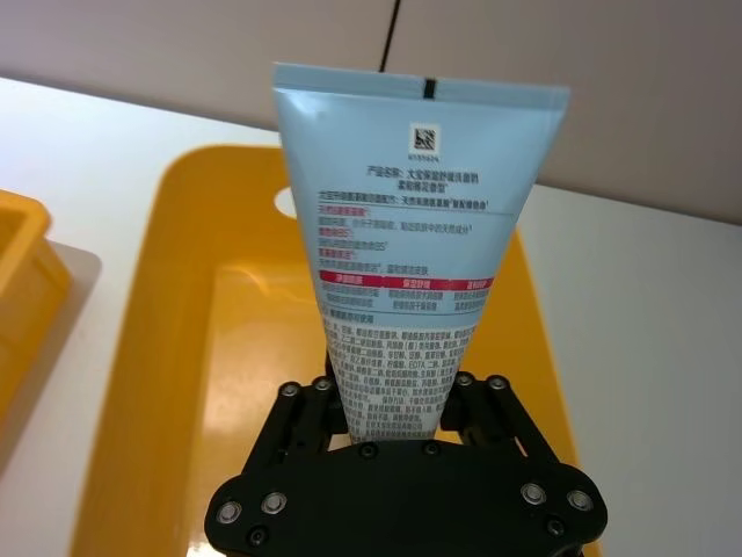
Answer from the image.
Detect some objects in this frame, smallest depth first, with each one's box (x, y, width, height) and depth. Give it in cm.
1. yellow plastic bin: [0, 190, 70, 236]; 27.0 cm
2. yellow plastic bin: [71, 146, 506, 411]; 33.0 cm

